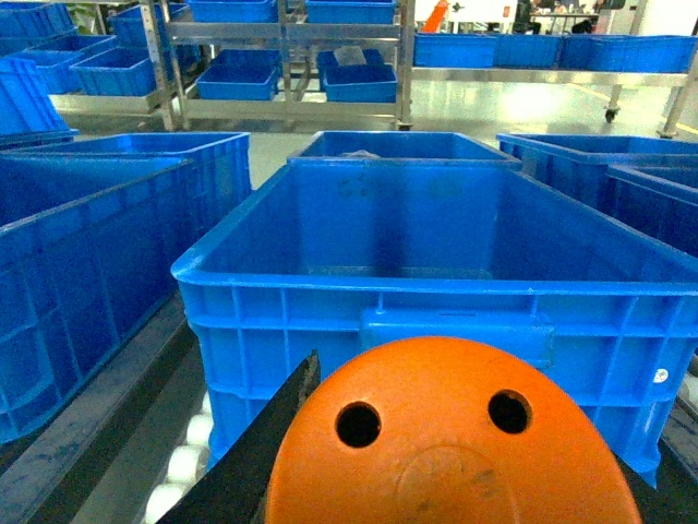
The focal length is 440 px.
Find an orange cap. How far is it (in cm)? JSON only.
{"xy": [447, 438], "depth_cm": 6.4}
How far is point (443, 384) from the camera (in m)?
0.068
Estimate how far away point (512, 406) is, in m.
0.068
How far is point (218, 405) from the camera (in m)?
0.280
